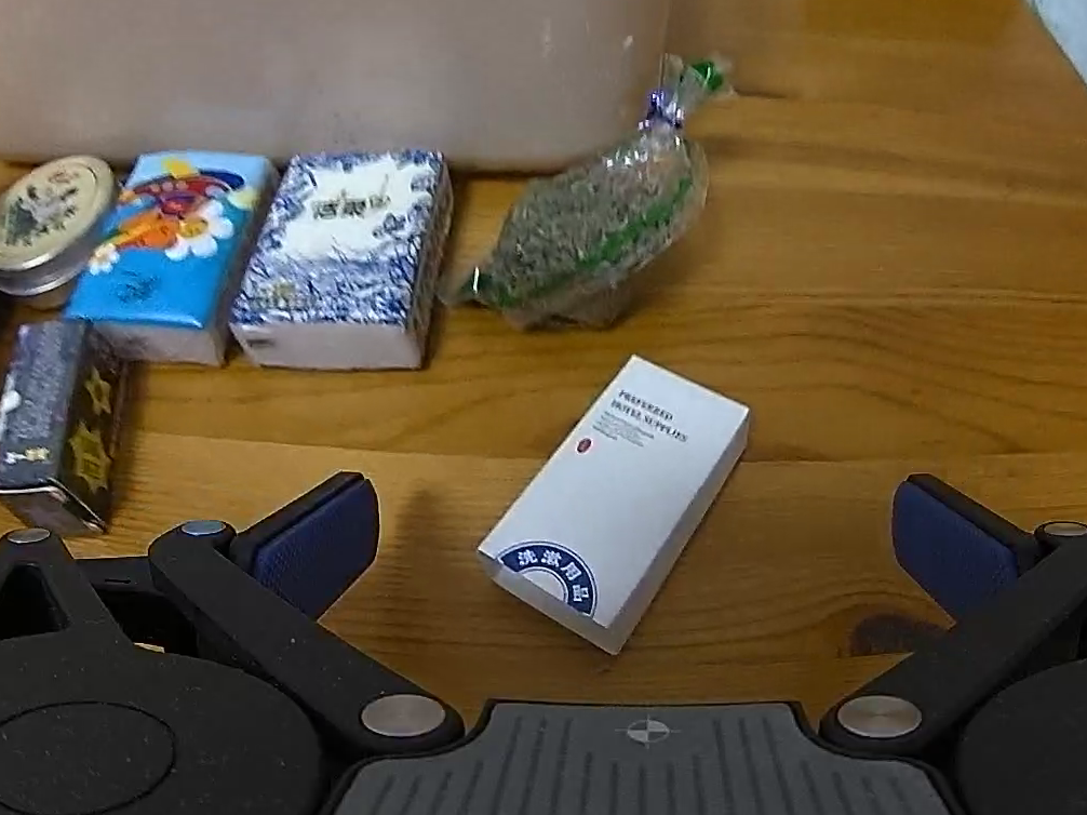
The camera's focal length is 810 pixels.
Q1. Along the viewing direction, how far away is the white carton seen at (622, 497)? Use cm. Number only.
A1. 16.1

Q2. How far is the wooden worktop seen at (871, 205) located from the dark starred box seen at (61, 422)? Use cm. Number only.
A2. 23.6

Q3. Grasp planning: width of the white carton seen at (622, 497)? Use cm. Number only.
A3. 3.4

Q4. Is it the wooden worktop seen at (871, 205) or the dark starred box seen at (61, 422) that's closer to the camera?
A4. dark starred box

